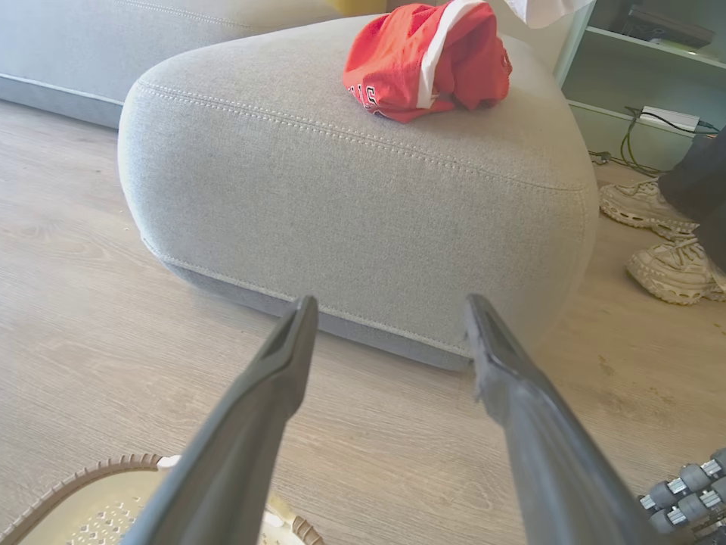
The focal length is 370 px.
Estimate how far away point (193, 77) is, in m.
0.386
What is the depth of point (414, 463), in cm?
45.7
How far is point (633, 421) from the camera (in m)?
0.560
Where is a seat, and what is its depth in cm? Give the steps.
Position in the image: (344, 203)
Edge pixels: (118, 148), (596, 220)
Size in the image = sqrt((596 - 118)**2 + (220 - 148)**2) = 483 px
True size ~ 53.0 cm
Depth = focal length * true size / size in the image = 370 * 53.0 / 483 = 40.6 cm
